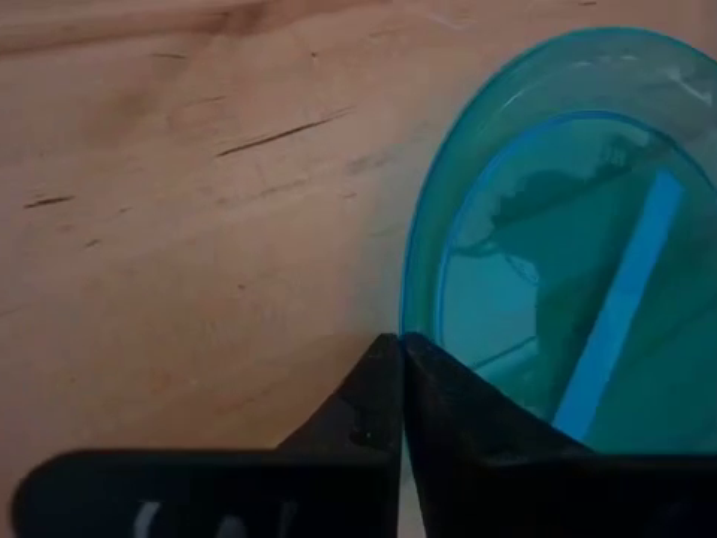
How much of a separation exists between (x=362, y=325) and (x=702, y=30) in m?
0.172

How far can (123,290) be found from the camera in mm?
92

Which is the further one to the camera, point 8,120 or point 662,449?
point 662,449

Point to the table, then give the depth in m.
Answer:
(103,209), 0.093 m

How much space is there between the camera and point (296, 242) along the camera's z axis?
0.363 ft

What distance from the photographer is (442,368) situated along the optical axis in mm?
84

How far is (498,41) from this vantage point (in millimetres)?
141

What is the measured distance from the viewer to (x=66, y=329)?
8.9 cm

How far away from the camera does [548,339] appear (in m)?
0.137

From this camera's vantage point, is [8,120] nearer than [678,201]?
Yes

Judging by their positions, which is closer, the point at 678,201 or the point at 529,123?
the point at 529,123

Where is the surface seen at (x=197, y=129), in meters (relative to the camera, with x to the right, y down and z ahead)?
(-0.034, -0.030, 0.103)

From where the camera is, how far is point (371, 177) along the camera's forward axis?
0.398 ft

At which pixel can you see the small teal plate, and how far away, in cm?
(595, 256), 14.7 cm

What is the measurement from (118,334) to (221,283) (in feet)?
0.071

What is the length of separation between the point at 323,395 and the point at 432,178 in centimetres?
6.1

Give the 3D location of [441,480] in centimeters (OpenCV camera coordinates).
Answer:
(1.2, 3.2, 7.2)

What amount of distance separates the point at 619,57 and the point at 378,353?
0.444ft

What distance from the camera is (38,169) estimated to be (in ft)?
0.290
